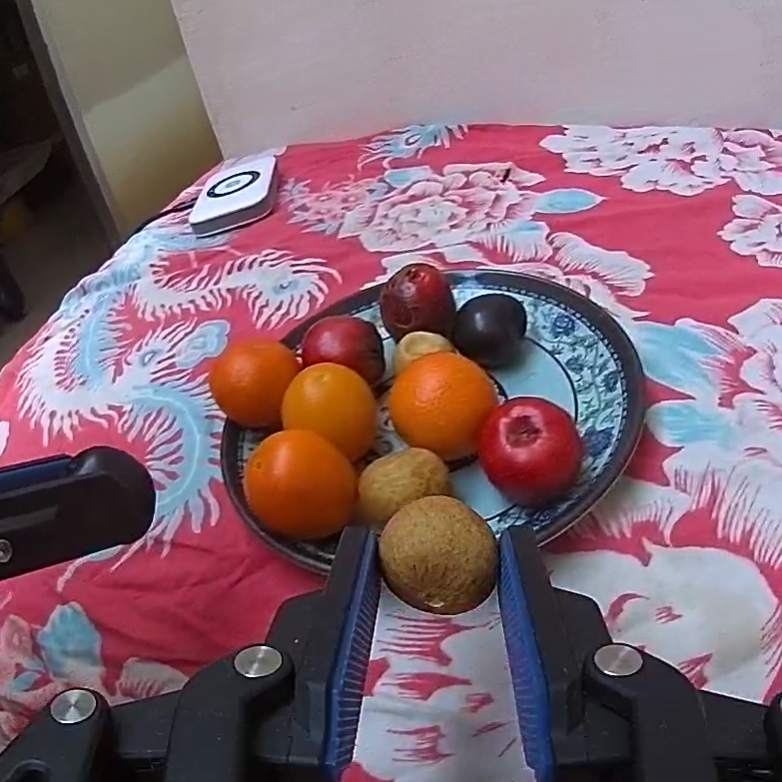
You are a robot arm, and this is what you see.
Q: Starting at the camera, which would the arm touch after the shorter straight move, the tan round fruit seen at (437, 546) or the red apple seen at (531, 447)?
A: the tan round fruit
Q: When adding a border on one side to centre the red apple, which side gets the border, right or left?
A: right
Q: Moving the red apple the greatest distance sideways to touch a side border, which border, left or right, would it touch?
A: left
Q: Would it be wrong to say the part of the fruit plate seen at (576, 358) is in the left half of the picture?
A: yes
